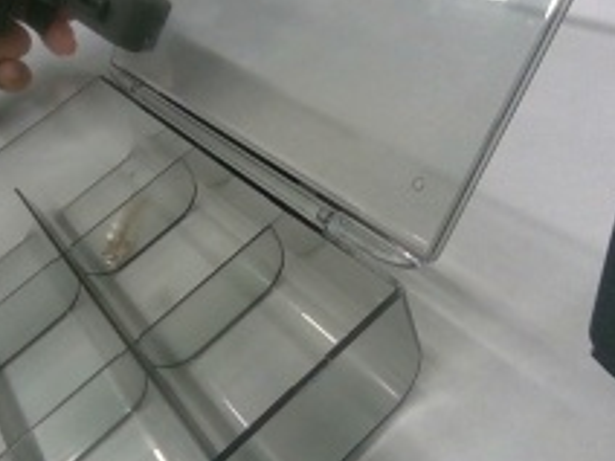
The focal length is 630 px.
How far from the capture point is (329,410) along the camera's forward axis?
0.186m

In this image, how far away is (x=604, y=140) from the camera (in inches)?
8.80

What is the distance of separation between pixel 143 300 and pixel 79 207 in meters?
0.075

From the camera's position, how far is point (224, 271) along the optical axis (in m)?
0.233

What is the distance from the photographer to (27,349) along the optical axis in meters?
0.236

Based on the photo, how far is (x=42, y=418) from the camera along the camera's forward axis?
8.36 inches

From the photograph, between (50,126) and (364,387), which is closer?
(364,387)

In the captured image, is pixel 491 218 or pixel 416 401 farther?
pixel 491 218

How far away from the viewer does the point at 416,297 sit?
20.5 cm

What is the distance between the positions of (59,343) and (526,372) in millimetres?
160

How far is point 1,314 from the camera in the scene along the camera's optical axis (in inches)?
9.94

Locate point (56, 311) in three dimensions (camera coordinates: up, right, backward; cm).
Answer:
(-3.3, -10.0, -24.4)

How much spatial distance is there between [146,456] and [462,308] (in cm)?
10.6

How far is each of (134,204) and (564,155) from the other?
0.169m

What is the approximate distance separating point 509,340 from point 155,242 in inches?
5.39

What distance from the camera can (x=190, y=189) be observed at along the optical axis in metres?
0.267

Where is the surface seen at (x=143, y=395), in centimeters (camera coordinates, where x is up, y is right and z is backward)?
(-5.5, -5.5, -20.8)

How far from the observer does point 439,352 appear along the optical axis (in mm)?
191

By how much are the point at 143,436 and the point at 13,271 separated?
115 mm

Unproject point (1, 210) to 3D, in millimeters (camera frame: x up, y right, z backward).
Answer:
(9, -136, -265)

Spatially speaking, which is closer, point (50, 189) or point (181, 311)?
point (181, 311)

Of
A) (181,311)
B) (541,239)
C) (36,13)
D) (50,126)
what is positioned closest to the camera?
(541,239)

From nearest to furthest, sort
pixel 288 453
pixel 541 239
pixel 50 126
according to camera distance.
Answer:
pixel 288 453 < pixel 541 239 < pixel 50 126
